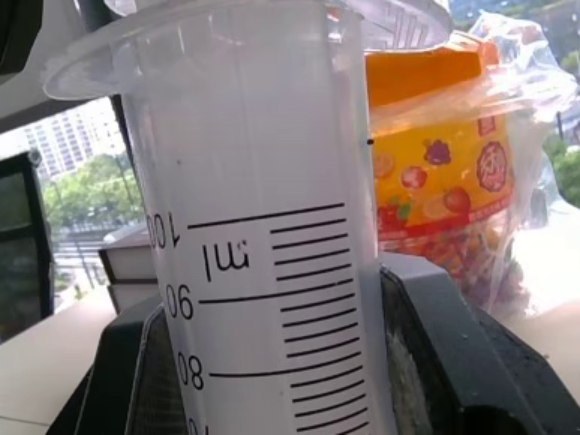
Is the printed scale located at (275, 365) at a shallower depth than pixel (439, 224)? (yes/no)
yes
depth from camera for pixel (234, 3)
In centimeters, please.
About 7.8 cm.
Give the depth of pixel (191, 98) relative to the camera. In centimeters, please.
Maybe 7.9 cm.
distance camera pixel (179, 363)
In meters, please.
Somewhere near 0.085 m.
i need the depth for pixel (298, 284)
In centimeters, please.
8.0 cm or so.
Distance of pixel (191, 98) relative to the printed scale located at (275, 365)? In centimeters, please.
Estimated: 3.8 cm.
